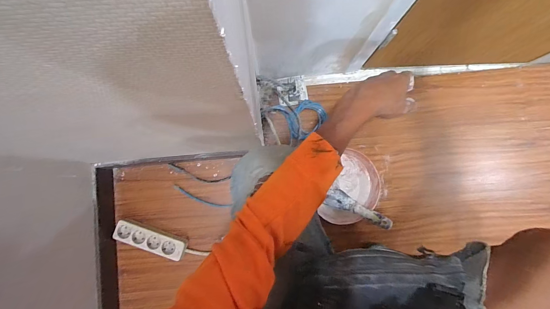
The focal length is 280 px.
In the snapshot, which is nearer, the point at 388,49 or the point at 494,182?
the point at 388,49

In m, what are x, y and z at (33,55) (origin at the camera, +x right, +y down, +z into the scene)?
(-0.136, -0.056, 0.160)

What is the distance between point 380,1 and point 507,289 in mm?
535

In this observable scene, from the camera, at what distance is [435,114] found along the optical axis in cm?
84.4

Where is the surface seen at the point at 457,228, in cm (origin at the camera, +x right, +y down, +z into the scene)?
(53.4, 21.6, 82.9)

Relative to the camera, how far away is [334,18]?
57.7 cm

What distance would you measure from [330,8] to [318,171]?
341 mm

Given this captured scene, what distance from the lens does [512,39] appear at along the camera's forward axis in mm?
699

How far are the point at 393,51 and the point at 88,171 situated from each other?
0.831 metres

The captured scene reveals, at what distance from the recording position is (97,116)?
636 mm

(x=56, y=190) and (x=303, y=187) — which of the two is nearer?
(x=303, y=187)

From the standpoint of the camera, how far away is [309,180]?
38.1 centimetres

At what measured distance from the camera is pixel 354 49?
0.712 metres

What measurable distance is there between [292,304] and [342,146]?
219 millimetres

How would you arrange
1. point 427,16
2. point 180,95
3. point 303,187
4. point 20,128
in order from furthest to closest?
point 427,16, point 20,128, point 303,187, point 180,95

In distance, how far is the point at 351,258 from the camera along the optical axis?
397mm

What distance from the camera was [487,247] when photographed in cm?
50.3

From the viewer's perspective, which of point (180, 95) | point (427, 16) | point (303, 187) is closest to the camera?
point (180, 95)

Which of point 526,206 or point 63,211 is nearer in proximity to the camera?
point 63,211

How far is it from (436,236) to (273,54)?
69.4 cm

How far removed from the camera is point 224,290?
0.290 m

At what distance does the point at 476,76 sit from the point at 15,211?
1.191 m

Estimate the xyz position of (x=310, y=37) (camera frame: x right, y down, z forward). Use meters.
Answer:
(0.083, -0.271, 0.655)
